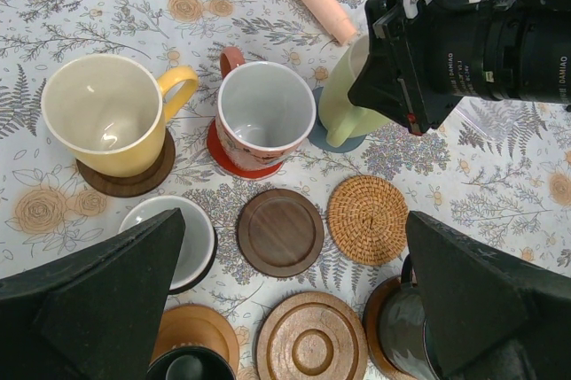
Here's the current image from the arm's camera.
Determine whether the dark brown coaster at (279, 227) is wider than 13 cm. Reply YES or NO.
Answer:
NO.
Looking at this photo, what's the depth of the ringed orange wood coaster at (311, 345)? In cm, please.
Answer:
About 36.4 cm.
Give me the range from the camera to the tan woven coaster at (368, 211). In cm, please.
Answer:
About 41.9 cm.
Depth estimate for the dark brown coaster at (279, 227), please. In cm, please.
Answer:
About 38.8 cm.
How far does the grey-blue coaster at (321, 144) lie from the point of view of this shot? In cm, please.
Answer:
About 43.3 cm.
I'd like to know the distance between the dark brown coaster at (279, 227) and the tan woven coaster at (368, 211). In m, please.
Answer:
About 0.101 m.
